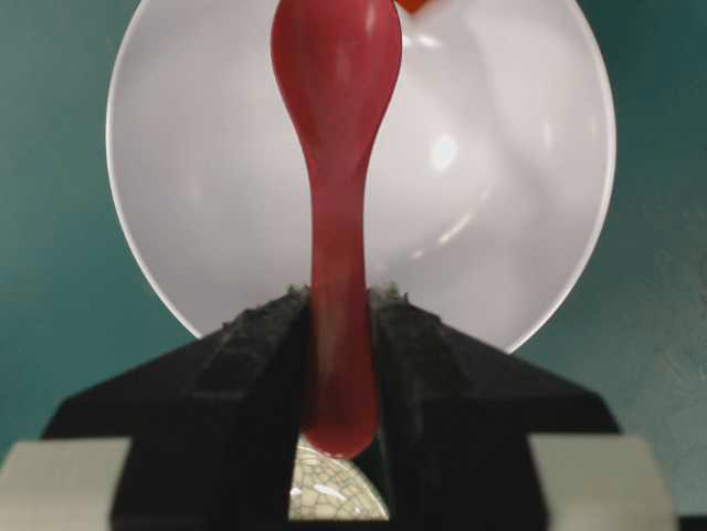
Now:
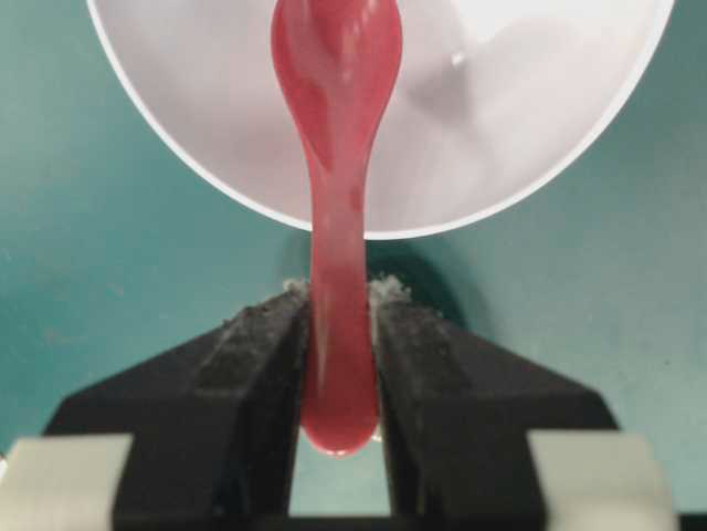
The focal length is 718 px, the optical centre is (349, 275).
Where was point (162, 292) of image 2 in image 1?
hidden
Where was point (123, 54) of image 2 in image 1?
[126, 203]
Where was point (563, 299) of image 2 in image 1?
hidden
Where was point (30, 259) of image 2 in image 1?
out of view
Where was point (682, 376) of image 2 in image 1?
out of view
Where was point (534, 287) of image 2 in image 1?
hidden
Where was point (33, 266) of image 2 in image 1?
out of view
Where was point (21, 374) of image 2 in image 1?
out of view
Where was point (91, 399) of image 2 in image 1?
on the gripper
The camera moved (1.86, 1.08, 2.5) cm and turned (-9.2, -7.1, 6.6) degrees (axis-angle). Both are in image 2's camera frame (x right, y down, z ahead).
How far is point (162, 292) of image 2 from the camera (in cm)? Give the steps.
In image 1: hidden, so can't triangulate
Depth by eye ≈ 33.4 cm
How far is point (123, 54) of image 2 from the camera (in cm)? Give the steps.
In image 1: (126, 203)
Lens distortion: small
Corrected for the turn = (126, 203) rotated by (9.2, 7.1, -6.6) degrees = (203, 109)
Shift in x = 203 − 123 = 80 px
Pixels from centre = 203 − 349 = -146 px
Depth = (focal length × move right − pixels from centre × move ahead) ÷ shift = (718 × 1.86 − (-146) × 2.5) ÷ 80 = (1335.48 − (-365)) ÷ 80 = 1700.48 ÷ 80 = 21.3 cm
